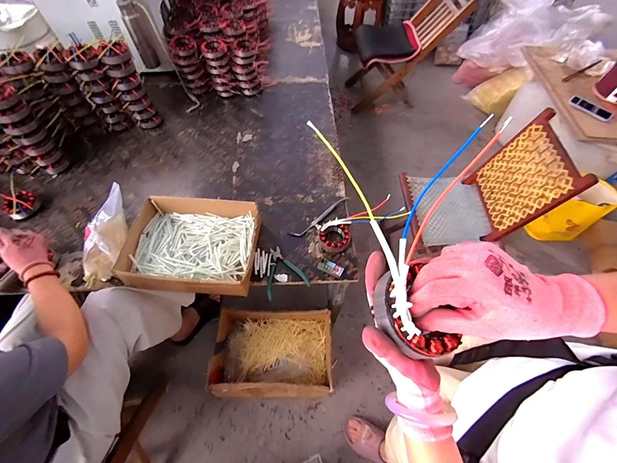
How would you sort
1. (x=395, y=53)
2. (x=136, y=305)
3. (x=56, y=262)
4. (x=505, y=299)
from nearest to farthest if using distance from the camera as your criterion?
1. (x=505, y=299)
2. (x=136, y=305)
3. (x=56, y=262)
4. (x=395, y=53)

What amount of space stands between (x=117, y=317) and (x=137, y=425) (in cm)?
53.8

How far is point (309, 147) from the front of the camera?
1036mm

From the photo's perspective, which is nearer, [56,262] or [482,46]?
[56,262]

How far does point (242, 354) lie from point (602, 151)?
63.90 inches

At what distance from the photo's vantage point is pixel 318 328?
3.582 ft

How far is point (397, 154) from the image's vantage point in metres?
1.780

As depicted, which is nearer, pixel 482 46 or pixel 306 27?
pixel 306 27

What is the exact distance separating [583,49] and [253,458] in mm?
2285

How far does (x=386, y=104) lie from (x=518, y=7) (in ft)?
2.907

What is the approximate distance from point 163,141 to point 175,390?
0.946 metres

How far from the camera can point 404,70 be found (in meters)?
1.726

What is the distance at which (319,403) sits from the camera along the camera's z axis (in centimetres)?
114.2

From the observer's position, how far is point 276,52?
1.360 meters

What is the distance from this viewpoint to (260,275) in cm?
78.7

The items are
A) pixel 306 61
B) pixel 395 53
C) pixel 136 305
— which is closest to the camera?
pixel 136 305

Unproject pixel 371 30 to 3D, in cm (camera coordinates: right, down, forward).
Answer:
(37.7, -120.5, 177.3)

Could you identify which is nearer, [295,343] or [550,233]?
[295,343]

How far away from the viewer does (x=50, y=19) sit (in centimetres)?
102.0

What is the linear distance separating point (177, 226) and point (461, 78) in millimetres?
2169

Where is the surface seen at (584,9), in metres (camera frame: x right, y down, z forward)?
(1.653, -1.325, 1.767)

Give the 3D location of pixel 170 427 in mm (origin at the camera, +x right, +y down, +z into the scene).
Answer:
(-500, 708, 1070)

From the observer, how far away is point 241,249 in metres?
0.795
